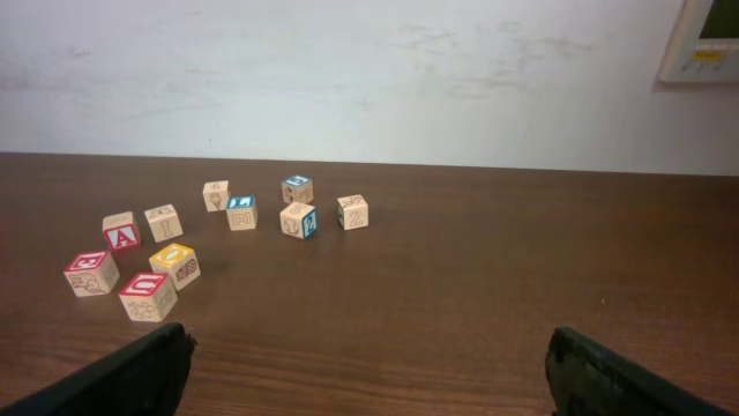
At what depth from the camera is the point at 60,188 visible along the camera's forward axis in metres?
0.563

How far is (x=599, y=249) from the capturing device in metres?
0.417

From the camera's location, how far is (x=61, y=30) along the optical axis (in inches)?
22.92

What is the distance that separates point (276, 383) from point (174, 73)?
1.727 ft

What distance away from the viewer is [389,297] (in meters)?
0.353

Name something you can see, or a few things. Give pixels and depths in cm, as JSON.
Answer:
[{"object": "pale wall", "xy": [370, 69], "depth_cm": 55.9}]

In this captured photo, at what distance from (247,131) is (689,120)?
2.224 feet

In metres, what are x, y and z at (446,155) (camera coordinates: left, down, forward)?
(-0.131, -0.084, 0.612)

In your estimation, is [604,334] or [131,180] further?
[131,180]

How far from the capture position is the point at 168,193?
1.793 ft

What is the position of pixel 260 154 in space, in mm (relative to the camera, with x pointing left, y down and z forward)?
(183, -91, 649)

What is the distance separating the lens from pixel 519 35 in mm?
512

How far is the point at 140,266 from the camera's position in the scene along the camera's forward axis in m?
0.397

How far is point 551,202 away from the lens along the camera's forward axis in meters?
0.511

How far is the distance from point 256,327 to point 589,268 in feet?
1.098

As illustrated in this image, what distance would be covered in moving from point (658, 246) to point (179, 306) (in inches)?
20.16

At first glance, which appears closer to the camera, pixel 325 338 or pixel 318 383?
pixel 318 383

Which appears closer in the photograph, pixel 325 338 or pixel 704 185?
pixel 325 338
